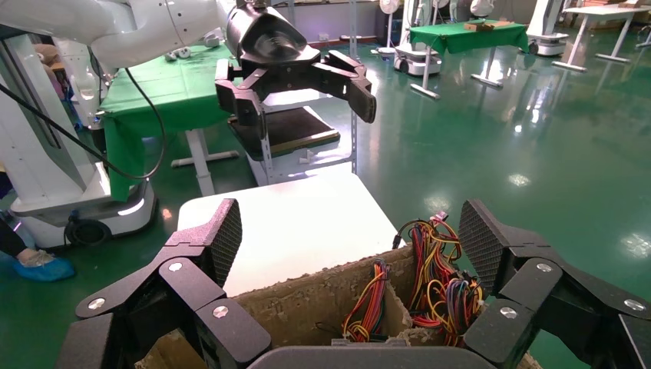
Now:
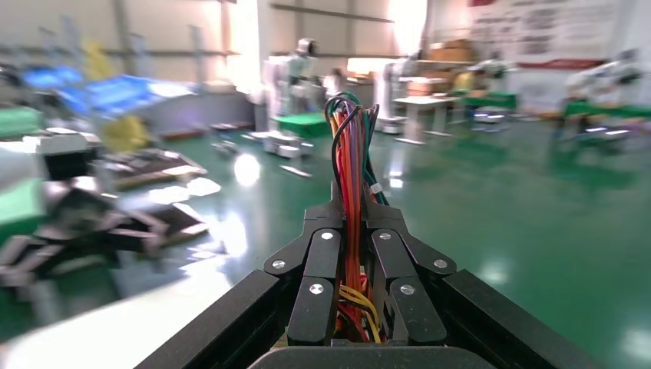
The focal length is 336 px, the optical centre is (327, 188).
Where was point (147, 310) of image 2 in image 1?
[287, 197]
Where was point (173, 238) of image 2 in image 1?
[301, 142]
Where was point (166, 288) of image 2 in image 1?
[304, 181]
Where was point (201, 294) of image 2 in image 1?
[337, 191]
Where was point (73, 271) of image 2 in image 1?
[217, 160]
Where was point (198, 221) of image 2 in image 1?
[327, 127]
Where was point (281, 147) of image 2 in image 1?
[409, 64]
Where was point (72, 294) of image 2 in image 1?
[218, 179]
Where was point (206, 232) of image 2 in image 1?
[334, 138]
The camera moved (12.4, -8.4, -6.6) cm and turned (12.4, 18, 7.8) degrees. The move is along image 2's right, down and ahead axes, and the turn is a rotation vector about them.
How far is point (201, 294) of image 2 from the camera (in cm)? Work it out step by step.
Same point in image 1: (337, 191)
Lens distortion: small
Corrected for the turn = (337, 191) rotated by (-12.4, -18, -7.8) degrees = (233, 273)
Disparity in x = 233 − 201 = 32 px
Pixels from centre = 233 − 327 = -94 px
Depth = (focal length × move right − pixels from centre × move ahead) / disparity = (336 × 12.4 − (-94) × (-6.6)) / 32 = (4166.4 − 620.4) / 32 = 3546 / 32 = 110.8 cm
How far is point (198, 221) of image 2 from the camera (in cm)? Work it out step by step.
Same point in image 1: (327, 127)
Lens distortion: small
Corrected for the turn = (327, 127) rotated by (-12.4, -18, -7.8) degrees = (215, 208)
Disparity in x = 215 − 198 = 17 px
Pixels from centre = 215 − 327 = -112 px
Depth = (focal length × move right − pixels from centre × move ahead) / disparity = (336 × 12.4 − (-112) × (-6.6)) / 17 = (4166.4 − 739.2) / 17 = 3427.2 / 17 = 201.6 cm
